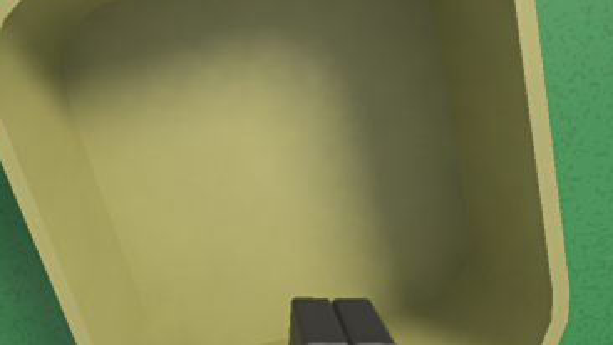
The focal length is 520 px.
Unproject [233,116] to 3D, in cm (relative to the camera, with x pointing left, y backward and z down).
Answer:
(3.2, -22.2, -2.4)

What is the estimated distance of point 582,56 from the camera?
0.782ft

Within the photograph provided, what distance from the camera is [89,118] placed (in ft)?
0.70

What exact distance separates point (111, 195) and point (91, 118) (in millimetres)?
35

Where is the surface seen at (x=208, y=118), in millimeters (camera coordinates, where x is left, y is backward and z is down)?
(43, -220, -23)

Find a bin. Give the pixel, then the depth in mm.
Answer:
(282, 154), 228 mm

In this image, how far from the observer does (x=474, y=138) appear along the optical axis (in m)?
0.21

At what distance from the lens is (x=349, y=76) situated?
224 mm

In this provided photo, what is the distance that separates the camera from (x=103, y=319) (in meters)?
0.18

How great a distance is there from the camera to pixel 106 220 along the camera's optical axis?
217mm

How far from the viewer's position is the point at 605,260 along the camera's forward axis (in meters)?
0.26

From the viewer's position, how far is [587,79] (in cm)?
24.1
